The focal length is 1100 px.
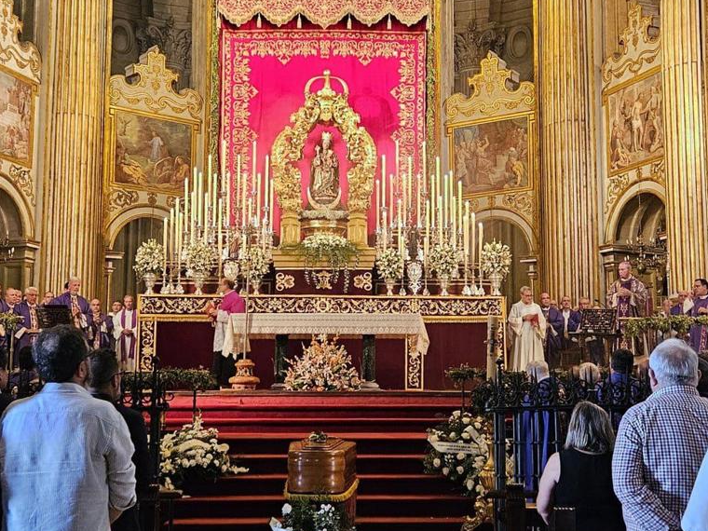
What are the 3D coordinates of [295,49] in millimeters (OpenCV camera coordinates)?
(-1141, -4228, 21541)

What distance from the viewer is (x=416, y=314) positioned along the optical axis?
608 inches

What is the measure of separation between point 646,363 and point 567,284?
10167 millimetres

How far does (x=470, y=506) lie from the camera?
33.3ft

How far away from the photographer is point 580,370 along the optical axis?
728cm

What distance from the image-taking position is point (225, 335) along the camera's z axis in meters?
15.0

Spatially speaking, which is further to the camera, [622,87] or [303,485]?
[622,87]

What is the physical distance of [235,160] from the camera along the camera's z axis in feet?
70.1

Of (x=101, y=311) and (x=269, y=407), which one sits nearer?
(x=269, y=407)

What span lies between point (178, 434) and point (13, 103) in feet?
36.9

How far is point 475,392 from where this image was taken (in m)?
9.03

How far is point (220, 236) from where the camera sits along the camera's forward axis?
691 inches

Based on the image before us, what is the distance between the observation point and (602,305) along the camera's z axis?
2024cm

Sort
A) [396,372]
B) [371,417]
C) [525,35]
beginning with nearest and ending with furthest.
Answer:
[371,417], [396,372], [525,35]

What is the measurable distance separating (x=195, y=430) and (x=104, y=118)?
12745 millimetres

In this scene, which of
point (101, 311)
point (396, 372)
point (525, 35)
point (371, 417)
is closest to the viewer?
point (371, 417)

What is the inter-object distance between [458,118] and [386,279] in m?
8.20

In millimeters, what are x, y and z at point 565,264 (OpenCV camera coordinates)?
(3973, -28, 20796)

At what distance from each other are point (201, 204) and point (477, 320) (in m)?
7.21

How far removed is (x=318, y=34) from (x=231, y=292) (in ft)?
25.8

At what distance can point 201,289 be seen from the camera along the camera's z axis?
56.0 ft

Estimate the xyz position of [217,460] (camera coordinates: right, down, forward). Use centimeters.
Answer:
(-126, 180, 1025)
